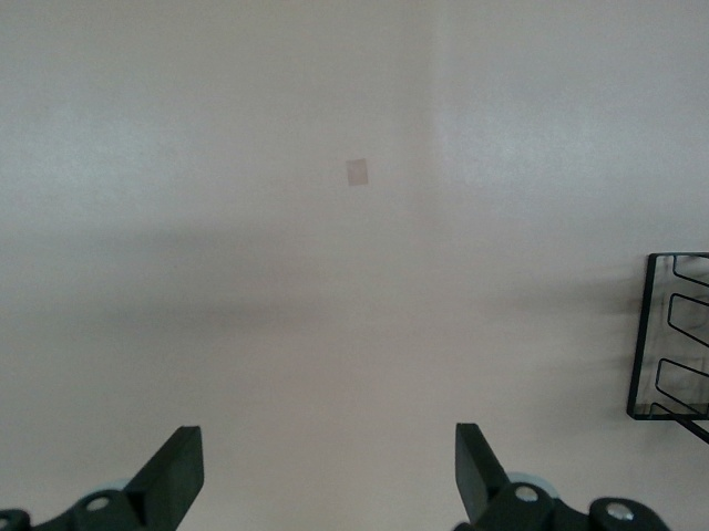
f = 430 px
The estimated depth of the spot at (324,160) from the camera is 0.510 m.
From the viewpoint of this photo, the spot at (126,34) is 0.480 m away.
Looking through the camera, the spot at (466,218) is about 0.525 m away.
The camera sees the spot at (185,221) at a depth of 0.522 m.
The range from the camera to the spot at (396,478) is 0.596 m.
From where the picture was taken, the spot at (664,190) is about 0.521 m away.
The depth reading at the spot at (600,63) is 0.492 m.
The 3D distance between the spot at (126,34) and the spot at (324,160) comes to 0.261 m.
